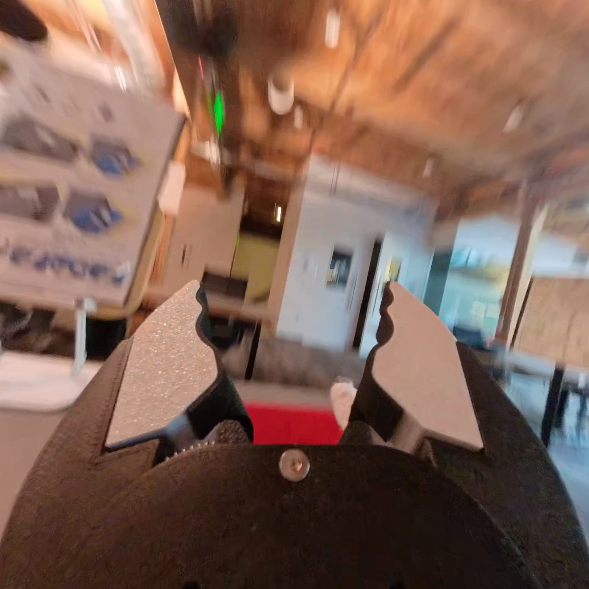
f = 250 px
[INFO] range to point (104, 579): 4 cm
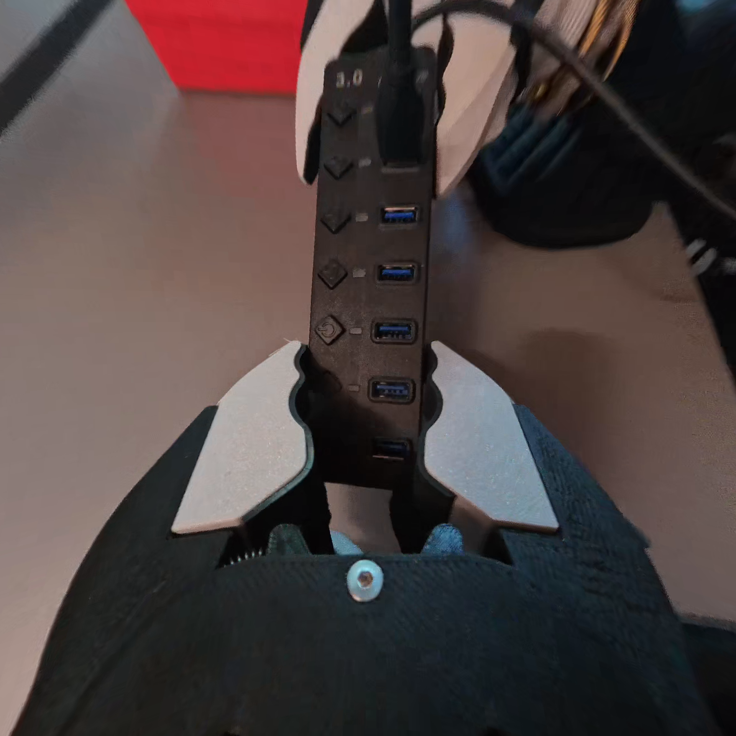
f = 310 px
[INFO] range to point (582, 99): 21 cm
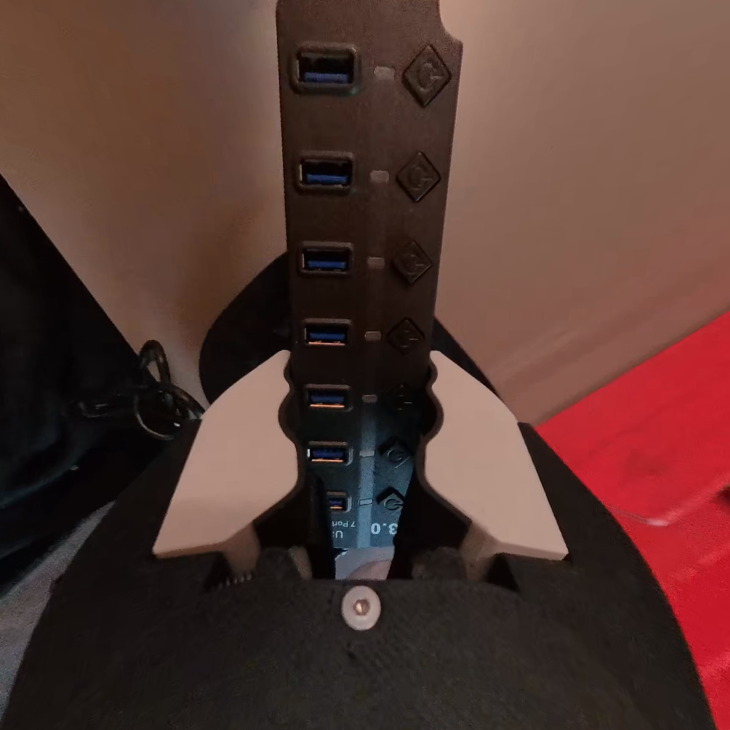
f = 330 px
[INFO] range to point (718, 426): 14 cm
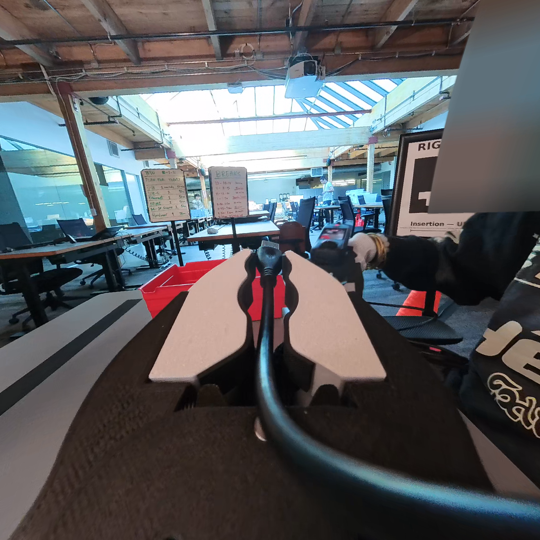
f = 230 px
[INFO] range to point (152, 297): 44 cm
